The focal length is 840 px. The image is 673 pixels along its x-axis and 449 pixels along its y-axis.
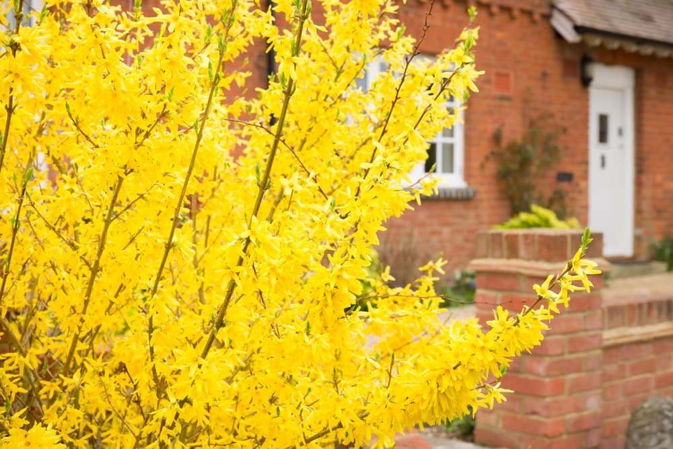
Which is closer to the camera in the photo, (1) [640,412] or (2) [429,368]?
(2) [429,368]

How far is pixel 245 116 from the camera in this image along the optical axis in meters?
6.67

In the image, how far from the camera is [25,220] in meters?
2.24

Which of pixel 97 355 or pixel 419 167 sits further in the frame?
pixel 419 167

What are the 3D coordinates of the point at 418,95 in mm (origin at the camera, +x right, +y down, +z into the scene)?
(270, -424, 2783)

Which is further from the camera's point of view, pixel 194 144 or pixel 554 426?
pixel 554 426

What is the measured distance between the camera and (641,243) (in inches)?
441

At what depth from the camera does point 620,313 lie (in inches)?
172

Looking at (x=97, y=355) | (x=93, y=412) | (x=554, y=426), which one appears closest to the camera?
(x=93, y=412)

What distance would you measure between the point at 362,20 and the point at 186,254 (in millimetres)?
1114

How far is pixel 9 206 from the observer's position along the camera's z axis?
95.0 inches

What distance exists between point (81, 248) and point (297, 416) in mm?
712

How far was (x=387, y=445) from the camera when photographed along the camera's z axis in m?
2.12

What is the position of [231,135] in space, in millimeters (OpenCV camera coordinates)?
(-371, -315, 2988)

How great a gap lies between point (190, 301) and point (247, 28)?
92 centimetres

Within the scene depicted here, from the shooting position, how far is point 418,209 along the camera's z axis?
885cm

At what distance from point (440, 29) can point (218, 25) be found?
21.8 feet

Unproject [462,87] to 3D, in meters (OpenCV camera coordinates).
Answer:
(0.36, -0.39, 2.42)

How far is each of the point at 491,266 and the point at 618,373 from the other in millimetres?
965

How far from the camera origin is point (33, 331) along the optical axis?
253 cm

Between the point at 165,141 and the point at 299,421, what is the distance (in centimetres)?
78

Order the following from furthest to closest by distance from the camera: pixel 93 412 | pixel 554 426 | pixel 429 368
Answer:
pixel 554 426, pixel 93 412, pixel 429 368

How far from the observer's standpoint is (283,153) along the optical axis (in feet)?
8.63
